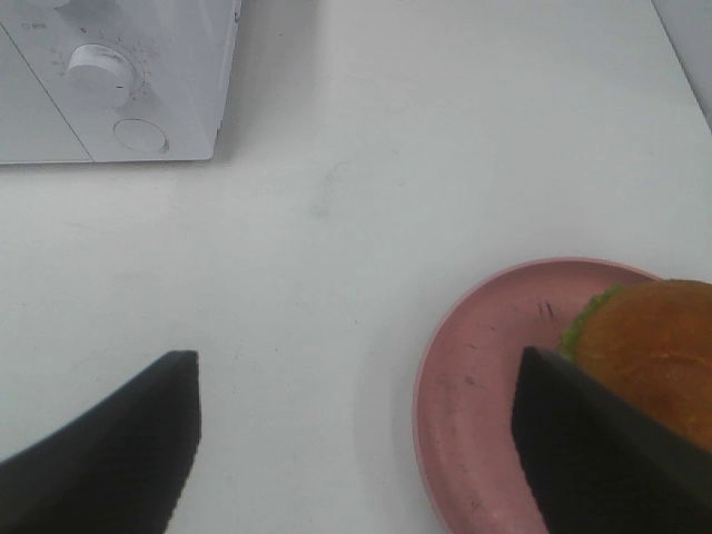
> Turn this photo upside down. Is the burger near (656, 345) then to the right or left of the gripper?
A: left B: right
A
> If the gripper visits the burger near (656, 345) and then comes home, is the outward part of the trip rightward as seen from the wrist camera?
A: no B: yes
B
